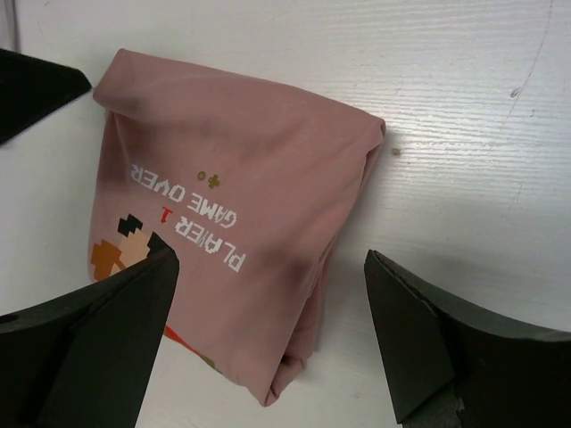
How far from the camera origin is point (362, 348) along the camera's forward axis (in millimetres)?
255

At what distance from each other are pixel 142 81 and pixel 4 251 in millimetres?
355

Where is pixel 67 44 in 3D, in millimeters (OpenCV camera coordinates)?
(-229, -183, 361)

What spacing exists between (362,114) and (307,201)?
0.208 ft

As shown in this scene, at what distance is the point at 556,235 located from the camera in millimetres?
198

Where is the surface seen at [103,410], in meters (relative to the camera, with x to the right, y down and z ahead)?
(-0.047, 0.050, 0.090)

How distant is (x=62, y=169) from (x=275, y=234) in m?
0.296

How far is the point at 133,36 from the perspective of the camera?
0.321 meters

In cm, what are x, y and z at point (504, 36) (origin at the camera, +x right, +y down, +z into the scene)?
(12.6, -10.6, 20.0)

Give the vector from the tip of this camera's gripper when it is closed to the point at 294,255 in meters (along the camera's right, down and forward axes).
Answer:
(0.012, 0.006, 0.068)

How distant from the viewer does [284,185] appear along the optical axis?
0.760ft

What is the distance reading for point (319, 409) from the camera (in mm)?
275

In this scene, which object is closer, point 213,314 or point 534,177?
point 534,177

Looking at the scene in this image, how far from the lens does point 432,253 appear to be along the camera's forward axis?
228 mm

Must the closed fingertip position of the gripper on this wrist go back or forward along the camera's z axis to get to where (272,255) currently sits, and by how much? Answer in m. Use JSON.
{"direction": "forward", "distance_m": 0.075}

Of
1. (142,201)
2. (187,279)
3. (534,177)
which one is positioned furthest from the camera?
(142,201)

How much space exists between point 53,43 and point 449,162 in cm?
41.4

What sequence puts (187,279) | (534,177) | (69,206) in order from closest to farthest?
(534,177), (187,279), (69,206)

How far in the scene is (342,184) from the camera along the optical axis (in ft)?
0.684

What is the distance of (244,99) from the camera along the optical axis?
238 millimetres

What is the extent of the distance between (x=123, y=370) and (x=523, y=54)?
0.813 ft

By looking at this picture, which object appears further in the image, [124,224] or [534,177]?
[124,224]

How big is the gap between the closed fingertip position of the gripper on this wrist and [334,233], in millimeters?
71

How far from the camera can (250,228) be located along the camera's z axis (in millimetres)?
238

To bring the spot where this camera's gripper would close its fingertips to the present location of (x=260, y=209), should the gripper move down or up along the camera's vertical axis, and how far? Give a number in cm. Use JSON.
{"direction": "up", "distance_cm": 2.4}

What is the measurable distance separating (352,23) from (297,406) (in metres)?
0.292

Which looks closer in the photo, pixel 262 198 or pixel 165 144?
pixel 262 198
